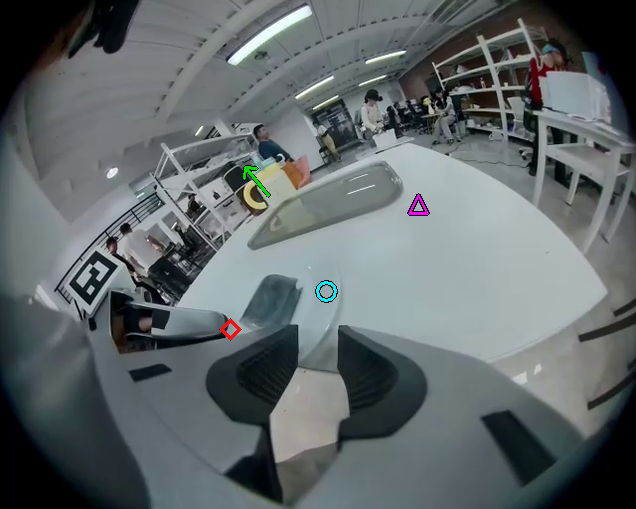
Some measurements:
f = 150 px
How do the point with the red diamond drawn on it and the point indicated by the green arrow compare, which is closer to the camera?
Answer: The point with the red diamond drawn on it.
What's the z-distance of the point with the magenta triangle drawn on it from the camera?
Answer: 17.4 centimetres.
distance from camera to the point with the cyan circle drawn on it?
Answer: 15.3 centimetres.
